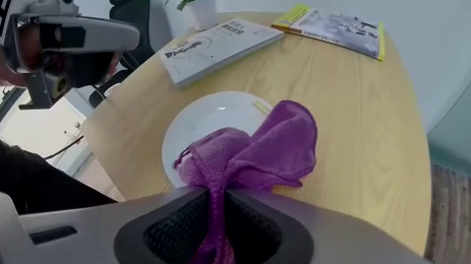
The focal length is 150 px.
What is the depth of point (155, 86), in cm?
31.3
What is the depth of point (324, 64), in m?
0.24
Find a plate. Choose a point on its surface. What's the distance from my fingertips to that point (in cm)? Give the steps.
Where the fingertips would meet: at (211, 185), depth ≈ 10.7 cm
Plate: at (202, 121), depth ≈ 21.7 cm
Forward = object depth - fingertip depth = 21.7 - 10.7 = 11.0 cm
Right of the fingertips ≈ -1.9 cm
Down from the fingertips ≈ -4.2 cm
Total distance = √(forward² + right² + down²) = √(11.0² + (-1.9)² + (-4.2)²) = 11.9 cm
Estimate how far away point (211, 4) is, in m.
0.39
